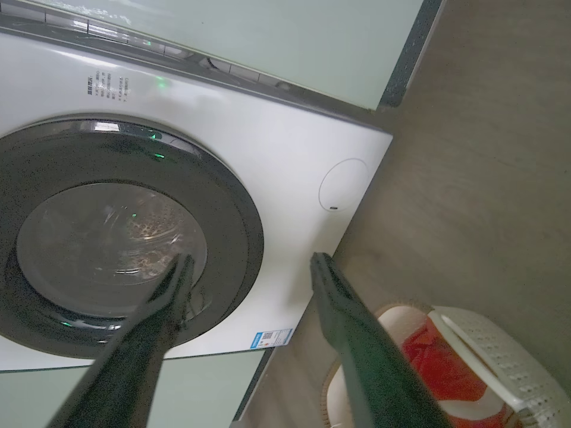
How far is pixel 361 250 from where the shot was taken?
69.5 centimetres

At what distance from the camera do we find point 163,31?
1.194 feet

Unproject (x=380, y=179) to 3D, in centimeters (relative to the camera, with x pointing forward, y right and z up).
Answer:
(66.4, 20.1, 7.5)

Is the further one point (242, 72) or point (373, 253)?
point (373, 253)

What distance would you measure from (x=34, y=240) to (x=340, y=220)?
541 millimetres

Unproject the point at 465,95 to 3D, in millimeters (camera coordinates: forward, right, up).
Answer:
(522, 298, 198)

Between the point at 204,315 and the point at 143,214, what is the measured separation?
0.811 ft

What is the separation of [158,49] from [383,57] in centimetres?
35.0

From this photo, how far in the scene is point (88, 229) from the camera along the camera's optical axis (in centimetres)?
45.2

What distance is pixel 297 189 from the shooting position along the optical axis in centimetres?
53.9

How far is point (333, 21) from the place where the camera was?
1.431 ft

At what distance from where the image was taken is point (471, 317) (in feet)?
1.378

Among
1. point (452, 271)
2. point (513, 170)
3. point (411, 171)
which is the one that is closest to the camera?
point (513, 170)

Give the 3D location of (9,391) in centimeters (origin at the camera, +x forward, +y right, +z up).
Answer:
(54.6, -59.4, -38.7)

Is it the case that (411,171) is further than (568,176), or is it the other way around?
(411,171)

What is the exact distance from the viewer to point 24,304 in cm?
42.7

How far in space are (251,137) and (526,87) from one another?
15.69 inches

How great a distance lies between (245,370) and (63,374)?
0.438m

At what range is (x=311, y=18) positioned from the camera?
424 millimetres

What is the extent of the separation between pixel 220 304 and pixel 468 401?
41.0 cm

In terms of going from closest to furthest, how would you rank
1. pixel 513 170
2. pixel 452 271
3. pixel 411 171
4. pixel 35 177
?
pixel 35 177, pixel 513 170, pixel 452 271, pixel 411 171

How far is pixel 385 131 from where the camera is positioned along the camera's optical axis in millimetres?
555

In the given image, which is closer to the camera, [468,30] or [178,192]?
[178,192]
